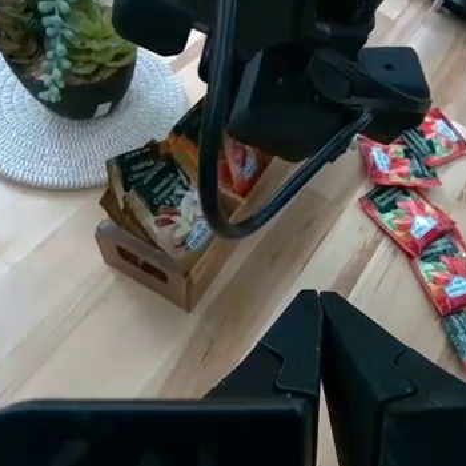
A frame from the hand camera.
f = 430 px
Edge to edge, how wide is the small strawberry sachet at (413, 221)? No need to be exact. 71 mm.
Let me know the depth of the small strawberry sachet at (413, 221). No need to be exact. 401 mm.
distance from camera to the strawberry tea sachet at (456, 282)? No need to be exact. 379 mm.
